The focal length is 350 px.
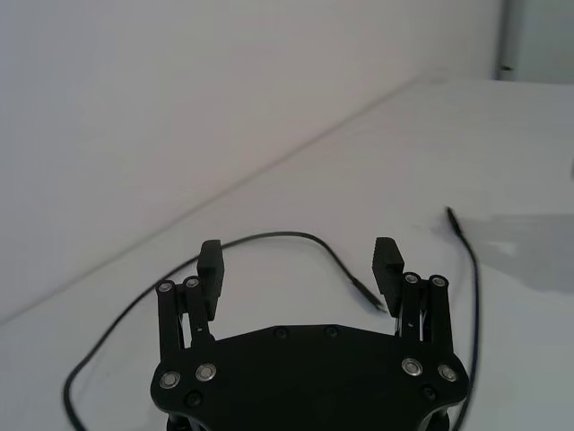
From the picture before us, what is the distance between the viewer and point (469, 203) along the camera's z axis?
15.50 inches

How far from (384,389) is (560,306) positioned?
259 millimetres

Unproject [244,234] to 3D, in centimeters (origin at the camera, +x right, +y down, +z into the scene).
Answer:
(-4.7, 2.0, 40.1)

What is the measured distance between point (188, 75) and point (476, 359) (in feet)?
1.408

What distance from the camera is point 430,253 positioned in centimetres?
33.5

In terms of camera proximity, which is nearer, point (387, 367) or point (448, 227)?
point (387, 367)

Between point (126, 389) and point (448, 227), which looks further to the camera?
point (448, 227)

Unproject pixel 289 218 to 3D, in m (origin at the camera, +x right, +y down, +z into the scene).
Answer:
(0.004, 0.002, 0.408)

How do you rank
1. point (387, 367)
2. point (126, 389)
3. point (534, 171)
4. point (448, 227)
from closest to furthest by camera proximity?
point (387, 367)
point (126, 389)
point (448, 227)
point (534, 171)

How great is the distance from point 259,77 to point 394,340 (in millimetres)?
482

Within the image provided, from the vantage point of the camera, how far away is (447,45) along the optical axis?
0.842 metres

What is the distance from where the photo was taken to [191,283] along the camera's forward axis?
15.0 cm

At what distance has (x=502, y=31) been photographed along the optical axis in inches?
40.57

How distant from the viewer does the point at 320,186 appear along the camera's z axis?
45.7 centimetres

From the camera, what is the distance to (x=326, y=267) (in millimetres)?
337

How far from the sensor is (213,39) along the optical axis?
45.3cm

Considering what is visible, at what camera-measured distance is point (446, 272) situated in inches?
12.38

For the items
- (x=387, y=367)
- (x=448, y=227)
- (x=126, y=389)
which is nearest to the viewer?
(x=387, y=367)

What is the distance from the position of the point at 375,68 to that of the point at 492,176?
1.175 feet

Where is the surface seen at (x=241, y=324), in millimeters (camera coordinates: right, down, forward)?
(-38, 92, 302)

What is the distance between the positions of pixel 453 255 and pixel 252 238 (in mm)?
204

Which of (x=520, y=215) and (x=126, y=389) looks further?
(x=520, y=215)

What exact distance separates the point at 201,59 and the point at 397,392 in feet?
1.493
